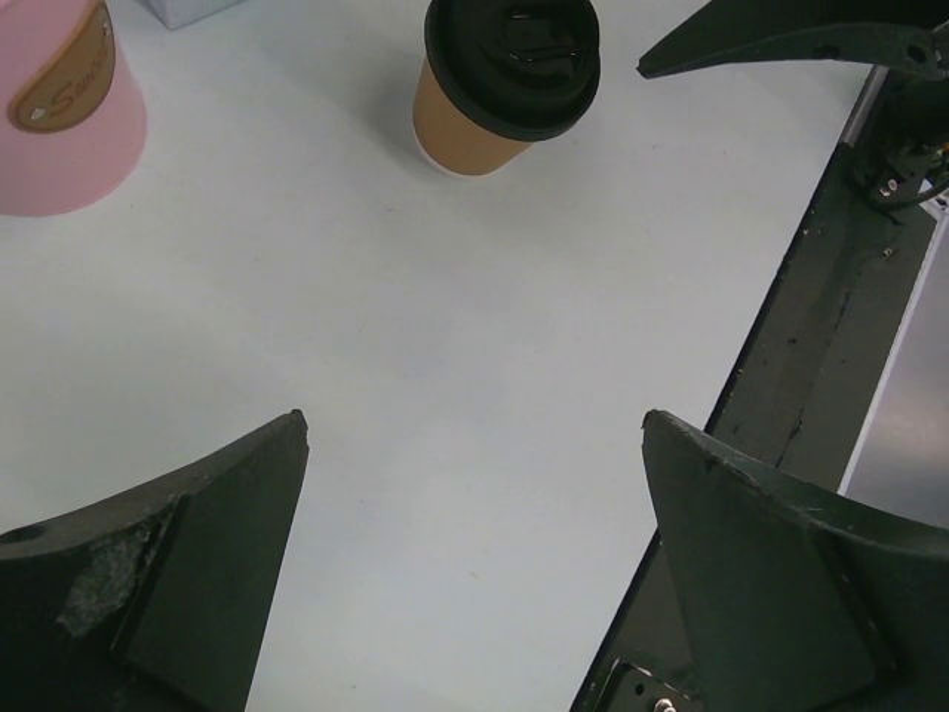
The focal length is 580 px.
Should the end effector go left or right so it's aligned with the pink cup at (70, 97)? left
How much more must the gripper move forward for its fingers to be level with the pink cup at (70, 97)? 13.6 centimeters
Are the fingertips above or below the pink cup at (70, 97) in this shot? below
